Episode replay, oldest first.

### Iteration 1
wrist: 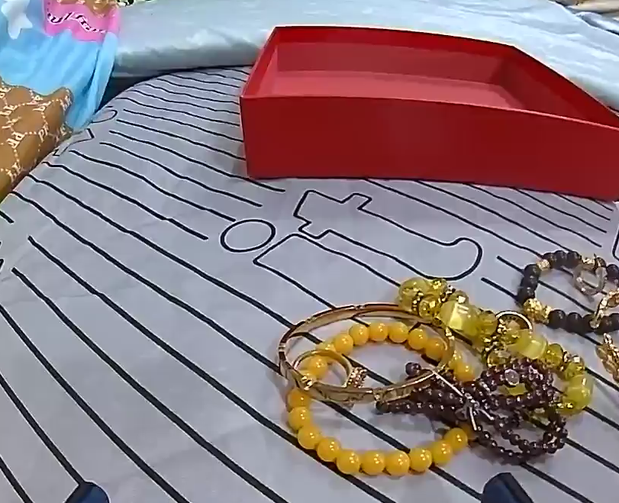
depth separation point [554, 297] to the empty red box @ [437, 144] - 5.8 cm
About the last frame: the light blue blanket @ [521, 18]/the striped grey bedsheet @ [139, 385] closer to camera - the striped grey bedsheet
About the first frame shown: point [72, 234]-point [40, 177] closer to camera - point [72, 234]

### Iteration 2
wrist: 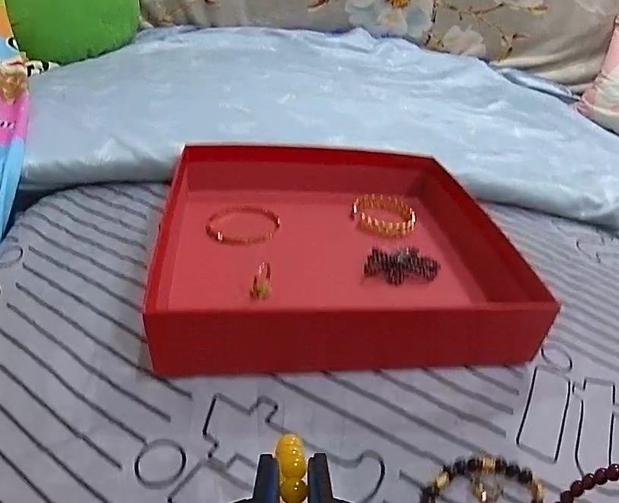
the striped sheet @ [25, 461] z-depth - 18.6 cm
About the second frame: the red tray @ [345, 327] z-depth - 23.9 cm
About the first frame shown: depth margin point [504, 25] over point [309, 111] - 38.8 cm
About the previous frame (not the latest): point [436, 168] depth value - 25.8 cm
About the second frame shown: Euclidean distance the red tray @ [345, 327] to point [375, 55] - 92.9 cm
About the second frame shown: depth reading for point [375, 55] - 101.2 cm
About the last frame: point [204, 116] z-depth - 51.8 cm
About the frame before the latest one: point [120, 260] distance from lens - 20.9 cm
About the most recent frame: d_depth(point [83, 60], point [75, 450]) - 64.5 cm
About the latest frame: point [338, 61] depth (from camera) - 91.0 cm
